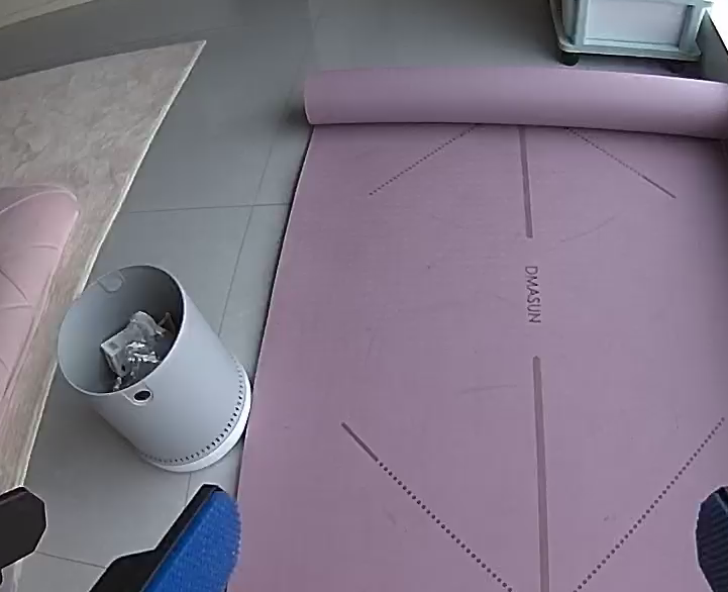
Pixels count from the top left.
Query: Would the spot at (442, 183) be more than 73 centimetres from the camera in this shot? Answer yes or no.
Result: yes
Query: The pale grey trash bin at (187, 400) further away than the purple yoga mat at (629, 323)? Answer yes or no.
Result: no
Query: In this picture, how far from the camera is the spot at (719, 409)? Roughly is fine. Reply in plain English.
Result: Maybe 91 centimetres.
